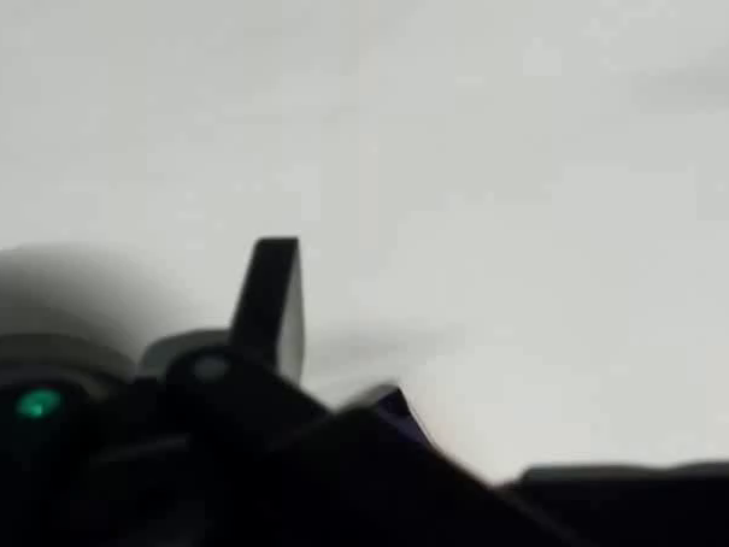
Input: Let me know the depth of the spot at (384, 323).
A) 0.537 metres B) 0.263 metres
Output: A)
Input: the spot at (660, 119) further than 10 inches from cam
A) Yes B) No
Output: A)
